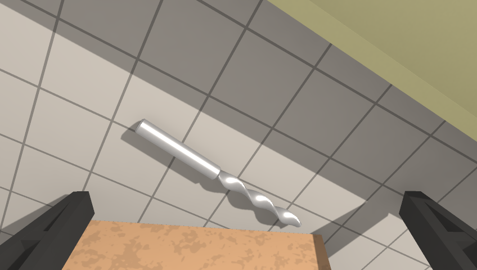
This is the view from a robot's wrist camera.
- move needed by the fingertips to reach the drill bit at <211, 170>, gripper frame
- 0.010 metres left, 0.013 metres up and 0.001 metres back, gripper frame.
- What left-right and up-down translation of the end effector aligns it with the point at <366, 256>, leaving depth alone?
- Jog 0.045 metres right and 0.028 metres down.
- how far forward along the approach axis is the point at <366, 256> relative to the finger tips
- Still 0.005 metres.
